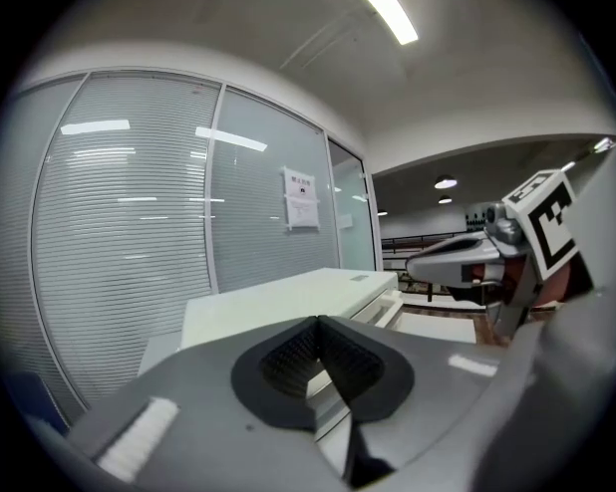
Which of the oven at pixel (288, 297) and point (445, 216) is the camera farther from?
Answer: Point (445, 216) is farther.
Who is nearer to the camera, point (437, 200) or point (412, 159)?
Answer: Point (412, 159), it seems.
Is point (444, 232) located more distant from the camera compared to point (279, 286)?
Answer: Yes.
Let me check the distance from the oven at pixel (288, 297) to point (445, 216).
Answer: Just about 6.56 m.
